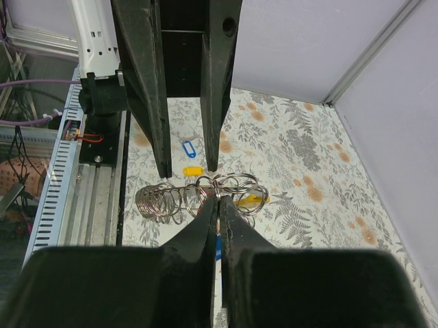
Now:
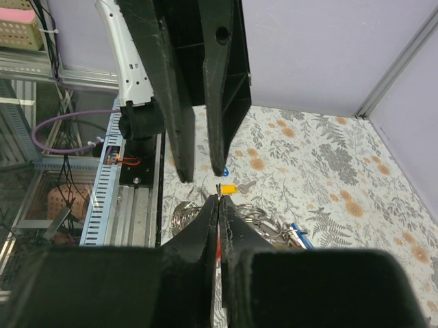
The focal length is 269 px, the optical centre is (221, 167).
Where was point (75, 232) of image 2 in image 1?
[29, 209]
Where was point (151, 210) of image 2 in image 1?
[114, 191]
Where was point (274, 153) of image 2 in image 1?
[243, 136]
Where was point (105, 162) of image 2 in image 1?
[63, 138]
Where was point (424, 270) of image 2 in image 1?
hidden
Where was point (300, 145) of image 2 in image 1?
[268, 130]
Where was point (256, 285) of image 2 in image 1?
on the gripper
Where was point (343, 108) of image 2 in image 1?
[311, 94]
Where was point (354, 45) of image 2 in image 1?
[326, 32]
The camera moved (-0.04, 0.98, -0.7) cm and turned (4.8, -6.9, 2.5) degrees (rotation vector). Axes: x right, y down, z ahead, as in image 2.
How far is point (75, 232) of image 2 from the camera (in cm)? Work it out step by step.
In image 1: (29, 209)
Lens distortion: small
Without the rotation = (29, 209) rotated by (-4.8, 6.9, -2.5) degrees = (74, 236)
Shift in y = 236 - 232 = 4 px, too small to triangulate
Estimated depth ≈ 48.6 cm
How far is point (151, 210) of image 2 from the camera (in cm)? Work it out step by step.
In image 1: (114, 191)
Lens distortion: small
Without the rotation = (114, 191) rotated by (-4.8, 6.9, -2.5) degrees = (151, 216)
Shift in y = 216 - 210 = 6 px, too small to triangulate
Estimated depth ≈ 53.9 cm
